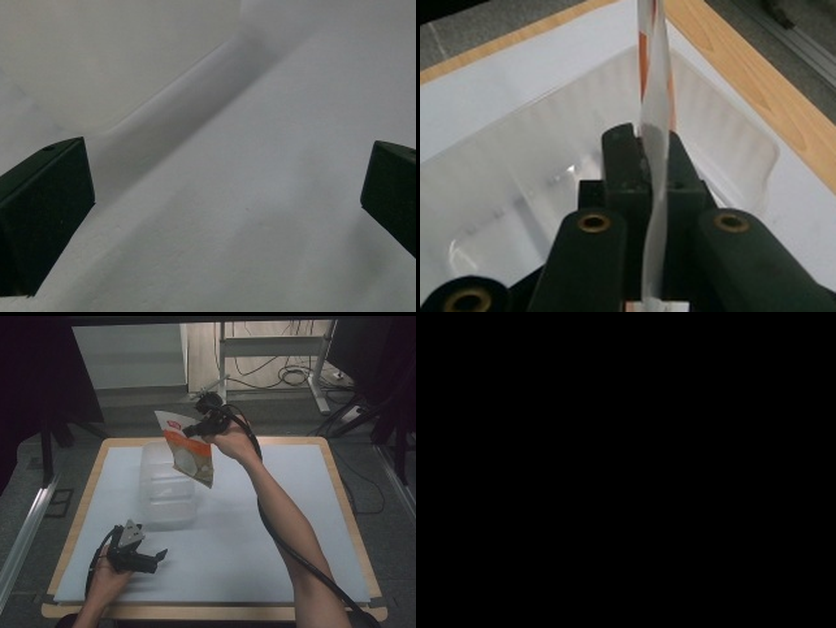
<question>How much distance separates the camera from pixel (812,147)? (Unit: centimeters) Answer in JSON.</question>
<answer>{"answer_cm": 37.8}</answer>
<question>Need the farther of pixel (764,234) and pixel (485,190) from the camera. Answer in JSON.</question>
<answer>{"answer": "pixel (485,190)"}</answer>
<question>Which one is deeper in the image, pixel (424,142) or pixel (468,140)? Answer in JSON.</question>
<answer>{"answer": "pixel (424,142)"}</answer>
<question>Tell me the distance from the viewpoint to pixel (562,115). (Unit: centimeters) Answer in JSON.</question>
<answer>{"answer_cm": 29.8}</answer>
<question>i need the depth for pixel (458,175)
(Unit: centimeters) Answer in JSON.</question>
<answer>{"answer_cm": 27.6}</answer>
